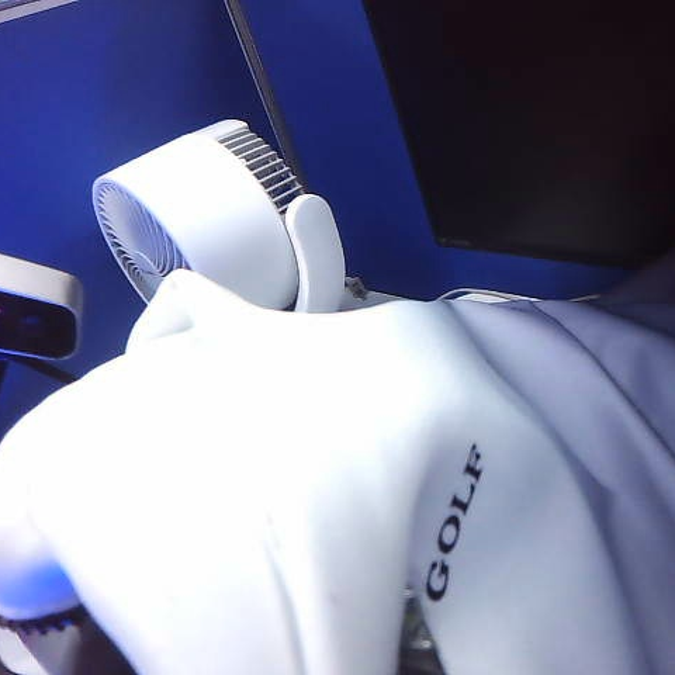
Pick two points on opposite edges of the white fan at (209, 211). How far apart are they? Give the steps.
Physical size ≈ 23.9 cm
Endpoints: (95, 205), (333, 219)
Apparent size = √((333 − 95)² + (219 − 205)²) = 238 px
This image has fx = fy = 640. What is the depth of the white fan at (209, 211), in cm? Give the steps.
Depth = focal length × physical size / apparent size = 640 × 23.9 / 238 = 64.3 cm
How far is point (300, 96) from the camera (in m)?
0.847
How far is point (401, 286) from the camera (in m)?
0.922
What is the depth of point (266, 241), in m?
0.628
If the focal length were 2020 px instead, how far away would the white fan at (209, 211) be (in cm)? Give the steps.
Depth = focal length × physical size / apparent size = 2020 × 23.9 / 238 = 202.8 cm
